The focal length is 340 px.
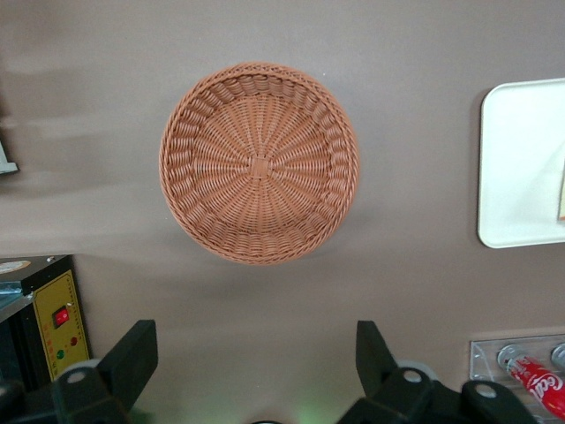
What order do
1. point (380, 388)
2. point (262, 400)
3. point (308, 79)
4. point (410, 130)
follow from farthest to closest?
point (262, 400), point (410, 130), point (308, 79), point (380, 388)

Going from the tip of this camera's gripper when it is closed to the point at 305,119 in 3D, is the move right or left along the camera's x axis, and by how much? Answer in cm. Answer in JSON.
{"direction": "right", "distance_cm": 4.3}

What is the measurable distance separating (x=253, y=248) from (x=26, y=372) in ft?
1.187

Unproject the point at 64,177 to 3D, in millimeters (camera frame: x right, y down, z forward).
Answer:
(-359, -65, 556)

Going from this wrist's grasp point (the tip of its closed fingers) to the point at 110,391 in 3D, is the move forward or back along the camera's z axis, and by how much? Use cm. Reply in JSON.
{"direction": "back", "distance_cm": 5.2}

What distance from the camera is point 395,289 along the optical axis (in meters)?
0.604

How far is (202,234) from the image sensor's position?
0.528 metres

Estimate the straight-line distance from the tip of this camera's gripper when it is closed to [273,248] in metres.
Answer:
0.380

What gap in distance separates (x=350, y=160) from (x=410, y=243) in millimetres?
195

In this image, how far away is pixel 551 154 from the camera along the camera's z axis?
55.3 cm

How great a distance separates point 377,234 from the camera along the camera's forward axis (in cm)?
58.2

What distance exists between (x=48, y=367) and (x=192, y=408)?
269mm

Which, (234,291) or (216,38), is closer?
(216,38)

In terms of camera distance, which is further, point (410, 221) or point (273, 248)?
point (410, 221)

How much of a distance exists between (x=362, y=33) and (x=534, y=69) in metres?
0.274

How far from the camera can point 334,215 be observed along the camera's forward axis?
0.519 meters

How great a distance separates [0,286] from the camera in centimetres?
46.7

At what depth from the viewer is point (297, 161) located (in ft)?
1.777

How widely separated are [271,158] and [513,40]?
0.409 m

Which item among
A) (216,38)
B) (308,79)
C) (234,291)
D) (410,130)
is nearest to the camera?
(308,79)

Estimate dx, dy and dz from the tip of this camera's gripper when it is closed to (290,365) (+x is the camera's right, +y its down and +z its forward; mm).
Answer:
(22, 224, 471)

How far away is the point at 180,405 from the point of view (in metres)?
0.651

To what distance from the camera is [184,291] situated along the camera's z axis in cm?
60.1

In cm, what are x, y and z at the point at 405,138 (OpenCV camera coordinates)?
(19.4, -12.6, 54.8)

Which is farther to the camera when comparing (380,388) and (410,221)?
(410,221)

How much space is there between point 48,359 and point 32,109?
0.383 meters

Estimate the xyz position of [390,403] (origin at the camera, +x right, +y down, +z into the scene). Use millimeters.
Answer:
(28, 50, 90)
